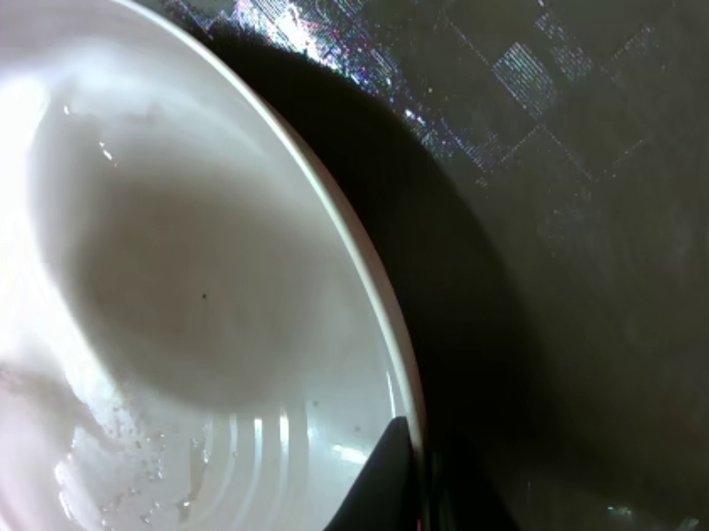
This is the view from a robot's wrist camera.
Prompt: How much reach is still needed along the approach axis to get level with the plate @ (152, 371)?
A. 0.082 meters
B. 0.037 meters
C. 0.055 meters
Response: B

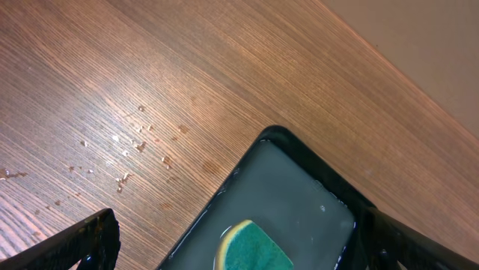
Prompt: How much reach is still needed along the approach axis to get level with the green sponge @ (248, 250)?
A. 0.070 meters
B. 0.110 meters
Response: B

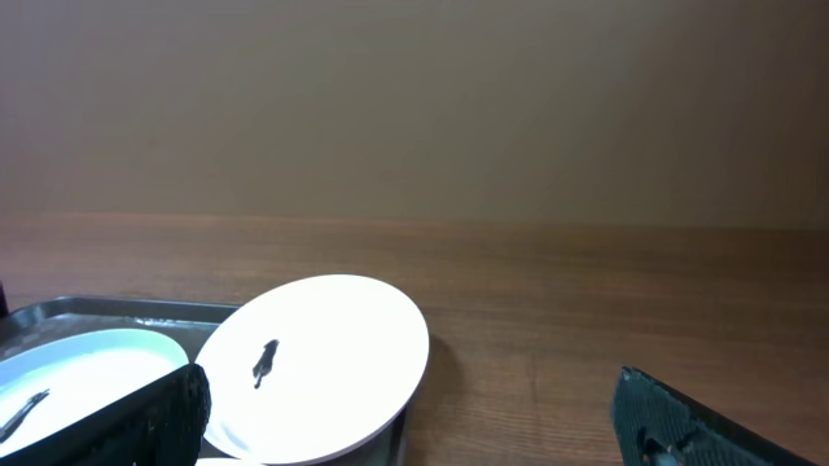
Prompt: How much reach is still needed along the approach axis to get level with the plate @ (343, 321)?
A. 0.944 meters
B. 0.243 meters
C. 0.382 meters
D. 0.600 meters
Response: B

